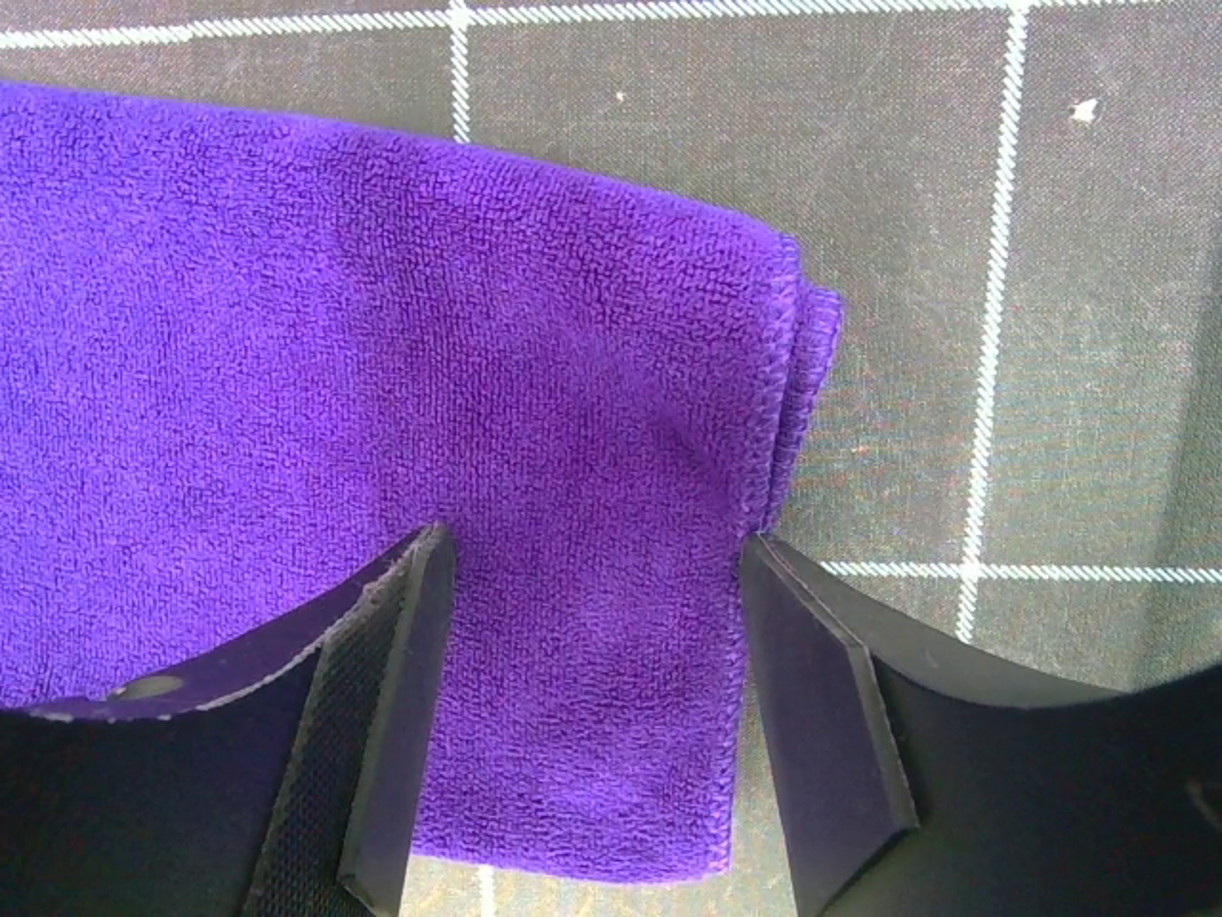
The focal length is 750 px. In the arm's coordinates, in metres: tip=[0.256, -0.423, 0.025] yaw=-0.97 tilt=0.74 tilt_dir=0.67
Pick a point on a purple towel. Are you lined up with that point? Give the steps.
Purple towel: at (298, 339)
Going straight down, the gripper lands at: (595, 554)
Error right in the image: about -0.057 m
Error up in the image: about 0.042 m
Image right, in the arm's axes = (cos(yaw), sin(yaw)) = (cos(-0.97), sin(-0.97)) = (0.565, -0.825)
Image up, in the arm's axes = (-sin(yaw), cos(yaw)) = (0.825, 0.565)
Move = error right * image right + error up * image up = -0.057 * (0.565, -0.825) + 0.042 * (0.825, 0.565) = (0.002, 0.071) m
Goal = tip + move = (0.256, -0.423) + (0.002, 0.071) = (0.258, -0.352) m
Distance to move = sqrt(0.002^2 + 0.071^2) = 0.071 m
Lined up (within 0.02 m)? 0.071 >= 0.02, so no
